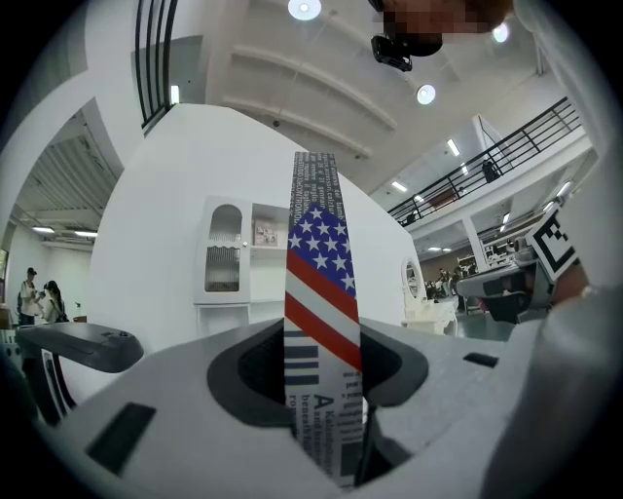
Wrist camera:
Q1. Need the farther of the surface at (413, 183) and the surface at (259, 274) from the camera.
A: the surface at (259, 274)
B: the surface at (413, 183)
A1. B

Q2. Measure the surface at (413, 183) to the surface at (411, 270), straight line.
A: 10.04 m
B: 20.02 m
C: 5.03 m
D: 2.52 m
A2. C

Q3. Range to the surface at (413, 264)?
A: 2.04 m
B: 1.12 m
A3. A

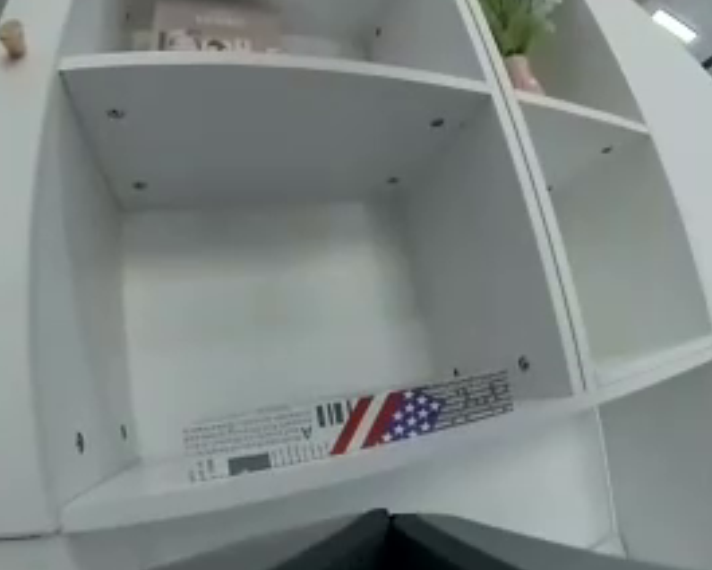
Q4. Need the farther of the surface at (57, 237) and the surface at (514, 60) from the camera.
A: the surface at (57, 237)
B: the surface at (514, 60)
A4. B

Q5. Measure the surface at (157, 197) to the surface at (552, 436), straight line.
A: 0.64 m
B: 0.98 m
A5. A

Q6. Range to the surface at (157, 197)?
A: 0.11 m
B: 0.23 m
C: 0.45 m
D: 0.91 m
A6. C

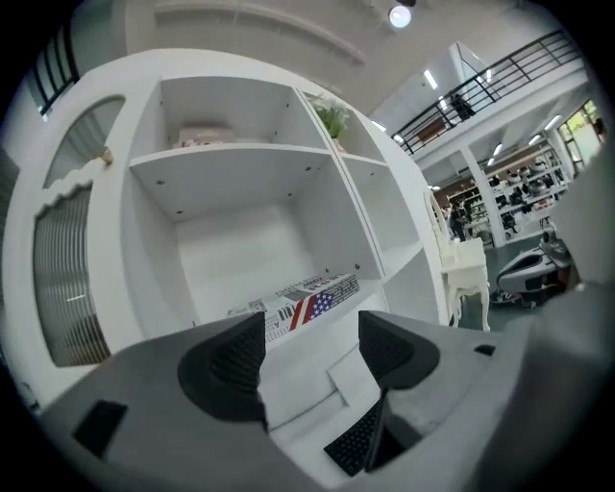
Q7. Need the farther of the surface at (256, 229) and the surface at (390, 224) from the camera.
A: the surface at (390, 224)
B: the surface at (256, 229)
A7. A

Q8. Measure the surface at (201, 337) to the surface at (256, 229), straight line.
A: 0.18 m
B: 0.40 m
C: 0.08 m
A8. B

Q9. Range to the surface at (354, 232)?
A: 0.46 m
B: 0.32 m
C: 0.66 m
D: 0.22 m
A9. B

